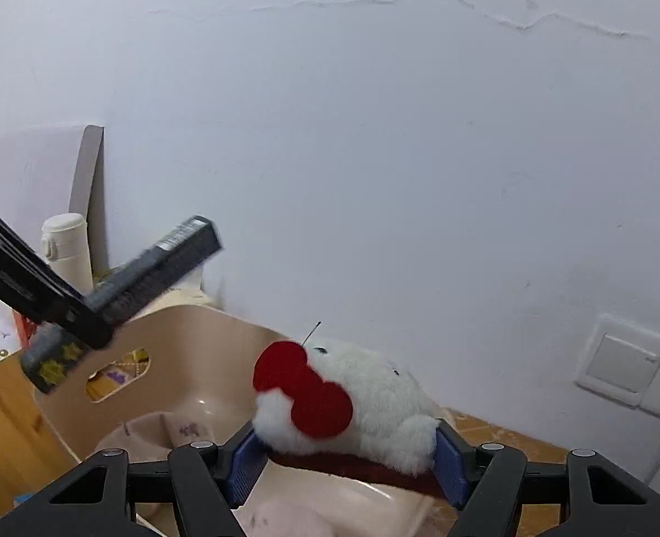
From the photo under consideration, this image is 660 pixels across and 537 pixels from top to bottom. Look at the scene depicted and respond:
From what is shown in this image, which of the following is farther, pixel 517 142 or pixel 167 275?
pixel 517 142

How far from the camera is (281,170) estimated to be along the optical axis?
0.476m

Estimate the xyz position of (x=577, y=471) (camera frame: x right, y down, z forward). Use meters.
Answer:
(0.054, 0.042, 0.069)

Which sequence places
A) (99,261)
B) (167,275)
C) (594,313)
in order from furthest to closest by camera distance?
(99,261), (594,313), (167,275)

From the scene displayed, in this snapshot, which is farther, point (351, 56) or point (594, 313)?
point (351, 56)

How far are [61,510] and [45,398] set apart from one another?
26.5 cm

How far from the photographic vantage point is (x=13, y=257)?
0.443 feet

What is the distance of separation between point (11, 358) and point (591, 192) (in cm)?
72.5

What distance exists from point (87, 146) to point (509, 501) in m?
0.733

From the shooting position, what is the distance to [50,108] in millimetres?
683

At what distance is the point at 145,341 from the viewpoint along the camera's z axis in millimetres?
364

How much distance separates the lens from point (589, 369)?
360 millimetres

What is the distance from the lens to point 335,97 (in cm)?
42.4

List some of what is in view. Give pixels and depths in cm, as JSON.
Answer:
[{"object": "bin", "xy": [70, 431], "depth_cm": 27.7}, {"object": "box", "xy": [151, 275], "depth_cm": 23.6}, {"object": "red bow", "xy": [305, 386], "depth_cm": 11.6}, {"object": "white plush toy", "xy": [380, 403], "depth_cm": 11.5}]

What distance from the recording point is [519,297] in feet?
1.269

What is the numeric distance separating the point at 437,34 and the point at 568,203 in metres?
0.211

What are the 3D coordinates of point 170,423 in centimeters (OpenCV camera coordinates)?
(-13.2, 12.2, 30.1)

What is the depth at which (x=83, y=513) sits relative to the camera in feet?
0.176
